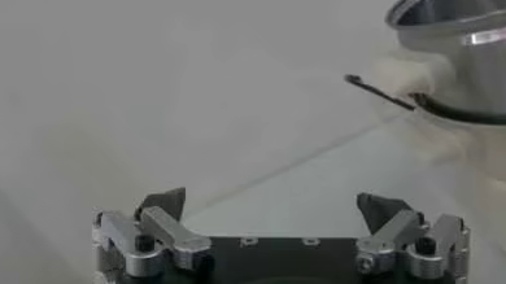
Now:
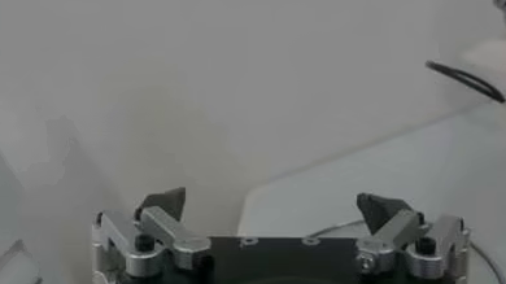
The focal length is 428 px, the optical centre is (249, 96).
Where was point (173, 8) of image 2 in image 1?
[82, 37]
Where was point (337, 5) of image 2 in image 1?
[254, 25]
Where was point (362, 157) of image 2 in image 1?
[292, 177]
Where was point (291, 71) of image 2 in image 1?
[212, 95]
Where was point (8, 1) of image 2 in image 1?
out of view
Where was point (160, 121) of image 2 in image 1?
[77, 156]
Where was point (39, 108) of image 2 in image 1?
out of view
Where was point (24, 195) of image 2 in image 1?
out of view
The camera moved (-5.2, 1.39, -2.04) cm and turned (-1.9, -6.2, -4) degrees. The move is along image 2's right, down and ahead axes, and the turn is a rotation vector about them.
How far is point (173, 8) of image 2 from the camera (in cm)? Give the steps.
Same point in image 1: (82, 37)
Lens distortion: small
With the camera's turn undone = (82, 37) rotated by (1.9, 6.2, 4) degrees = (137, 15)
Parallax in x = 137 - 173 = -36 px
Pixels from centre = 137 - 249 = -112 px
Depth = (focal length * move right - pixels from centre * move ahead) / parallax = (428 * (-5.2) - (-112) * (-2.04)) / (-36) = (-2225.6 - 228.48) / (-36) = -2454.08 / (-36) = 68.2 cm
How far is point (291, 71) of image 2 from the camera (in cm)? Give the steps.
Same point in image 1: (212, 95)
Lens distortion: small
With the camera's turn undone = (212, 95) rotated by (1.9, 6.2, 4) degrees = (259, 80)
Parallax in x = 259 - 291 = -32 px
Pixels from centre = 259 - 249 = 10 px
Depth = (focal length * move right - pixels from centre * move ahead) / parallax = (428 * (-5.2) - 10 * (-2.04)) / (-32) = (-2225.6 - (-20.4)) / (-32) = -2205.2 / (-32) = 68.9 cm
